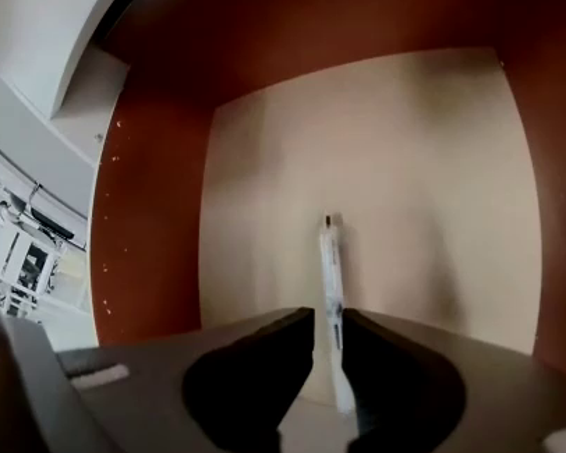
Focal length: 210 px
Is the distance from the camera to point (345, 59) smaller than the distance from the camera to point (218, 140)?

yes

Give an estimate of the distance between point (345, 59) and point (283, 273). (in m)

roughly 0.179 meters

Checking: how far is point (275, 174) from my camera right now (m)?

roughly 0.169 meters

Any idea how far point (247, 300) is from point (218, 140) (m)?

roughly 0.158 meters

